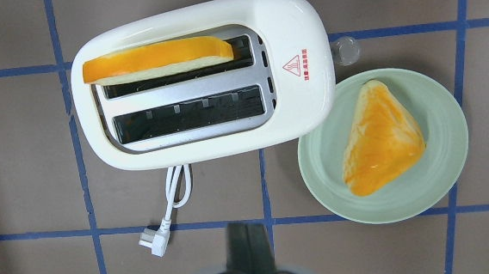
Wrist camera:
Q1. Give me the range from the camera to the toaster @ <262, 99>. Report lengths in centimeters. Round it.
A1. Roughly 33 cm.

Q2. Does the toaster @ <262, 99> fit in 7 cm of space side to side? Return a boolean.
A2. False

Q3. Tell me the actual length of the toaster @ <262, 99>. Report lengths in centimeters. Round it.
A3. Roughly 22 cm.

